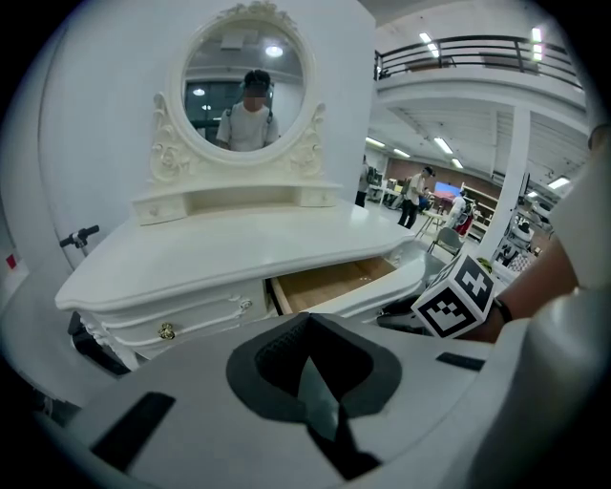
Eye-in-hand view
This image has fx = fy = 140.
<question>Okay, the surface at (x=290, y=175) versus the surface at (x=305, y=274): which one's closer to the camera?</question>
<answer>the surface at (x=305, y=274)</answer>
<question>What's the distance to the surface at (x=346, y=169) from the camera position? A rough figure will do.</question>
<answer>about 70 cm</answer>
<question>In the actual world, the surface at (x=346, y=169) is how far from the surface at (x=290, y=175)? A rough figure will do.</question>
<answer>about 33 cm</answer>
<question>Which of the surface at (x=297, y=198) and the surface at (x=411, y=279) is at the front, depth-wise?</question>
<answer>the surface at (x=411, y=279)</answer>
